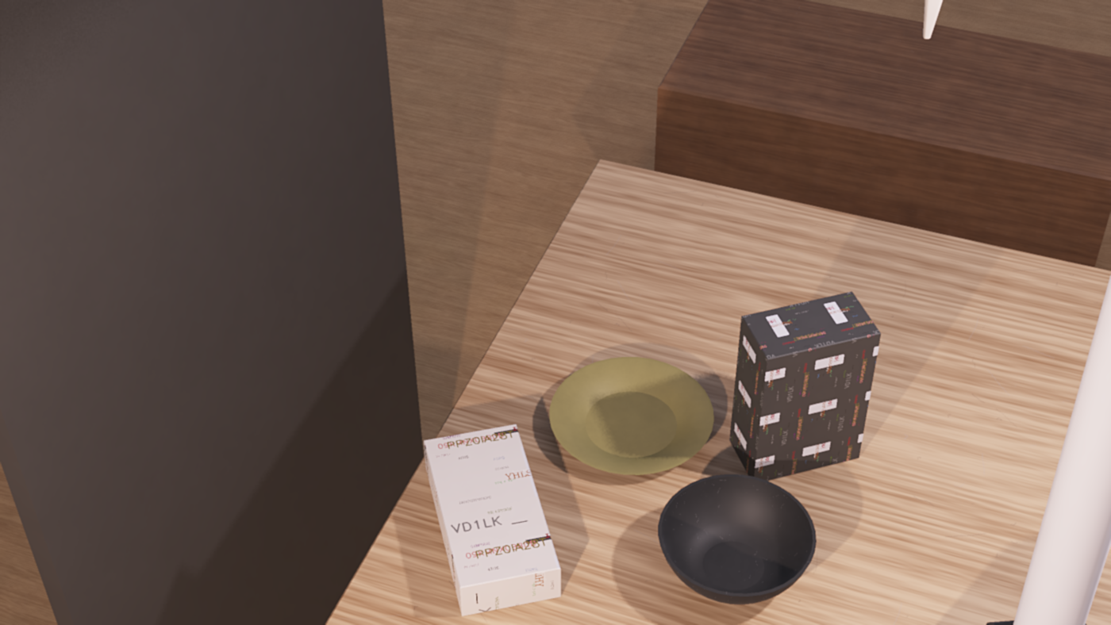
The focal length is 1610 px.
Prompt: Report the depth value at the box near (491, 520). (Unit: feet) Digits only.
Response: 4.5

Prompt: Which of the bowl near (736, 538) and the spot at pixel (1063, 507) is the camera farther from?
Response: bowl near (736, 538)

Prompt: Is the spot at pixel (763, 577) more distant from the camera than 2.2 ft? Reply YES or NO.
Response: YES

Prompt: I'd like to know the distance between the plate near (631, 416) and the spot at pixel (675, 584). (Unit: feet) Digits only.
Response: 0.7

